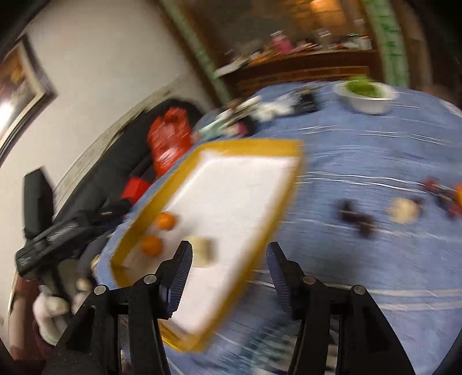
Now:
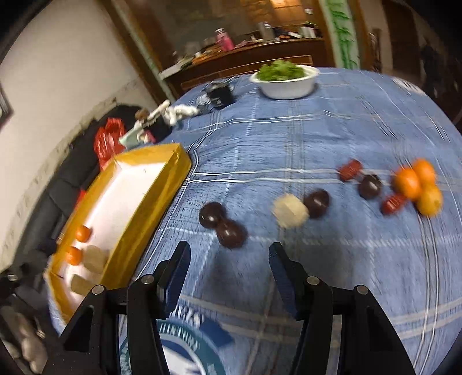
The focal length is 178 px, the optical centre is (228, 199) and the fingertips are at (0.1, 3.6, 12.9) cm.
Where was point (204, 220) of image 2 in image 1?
[344, 215]
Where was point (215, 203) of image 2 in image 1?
[349, 200]
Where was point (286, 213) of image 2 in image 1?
[403, 213]
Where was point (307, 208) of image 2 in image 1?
[418, 211]
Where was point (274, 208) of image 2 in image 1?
[392, 209]
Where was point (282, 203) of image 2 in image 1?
[398, 205]
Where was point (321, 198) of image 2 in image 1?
[419, 204]
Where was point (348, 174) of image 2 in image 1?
[431, 187]
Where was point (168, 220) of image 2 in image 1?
[295, 213]
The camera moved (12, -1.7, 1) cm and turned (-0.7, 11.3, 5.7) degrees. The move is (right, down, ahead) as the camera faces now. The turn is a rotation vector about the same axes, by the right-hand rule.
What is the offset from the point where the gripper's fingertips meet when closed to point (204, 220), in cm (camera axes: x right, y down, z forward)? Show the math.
Same point in image 1: (344, 215)
Lens distortion: too large to triangulate
Depth ≈ 17.1 cm
Right of the camera = (x − centre x) × depth / focal length = (204 − 228) × 17.1 / 178 = -2.3 cm
Down from the camera = (y − centre y) × depth / focal length = (220 − 199) × 17.1 / 178 = 2.0 cm
Offset = (right, down, depth) − fingertips = (-2.3, 2.0, 17.1) − (0.1, 3.6, 12.9) = (-2.4, -1.6, 4.2) cm
Between the fingers? no
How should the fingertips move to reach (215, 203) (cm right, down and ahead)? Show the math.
Same point in image 1: (349, 200)
Lens distortion: too large to triangulate
Depth ≈ 17.8 cm
Right of the camera = (x − centre x) × depth / focal length = (215 − 228) × 17.8 / 178 = -1.3 cm
Down from the camera = (y − centre y) × depth / focal length = (203 − 199) × 17.8 / 178 = 0.4 cm
Offset = (right, down, depth) − fingertips = (-1.3, 0.4, 17.8) − (0.1, 3.6, 12.9) = (-1.4, -3.2, 4.9) cm
Between the fingers? no
